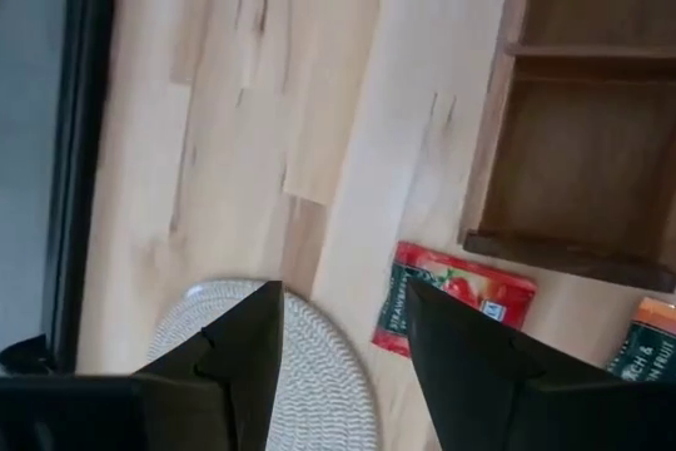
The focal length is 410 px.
If the white woven disc located at [322, 419] were mistakenly moved to exactly where the red strawberry sachet located at [497, 292] is, would it shift to the left or right?
Answer: right
Imagine arms parked at each side of the frame. Which arm, left or right, would need to stretch more to reach the red strawberry sachet located at [497, 292]?
Answer: left
